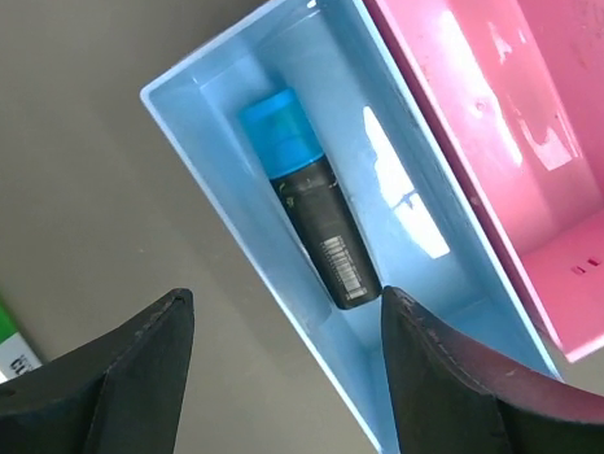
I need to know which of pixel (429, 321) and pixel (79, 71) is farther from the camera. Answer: pixel (79, 71)
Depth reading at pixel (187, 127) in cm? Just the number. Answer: 18.0
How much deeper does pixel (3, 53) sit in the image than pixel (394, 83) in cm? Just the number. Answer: 4.9
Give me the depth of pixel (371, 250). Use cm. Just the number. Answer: 25.0
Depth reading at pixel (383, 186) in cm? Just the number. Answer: 24.2
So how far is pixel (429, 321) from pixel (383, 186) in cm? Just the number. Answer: 13.4
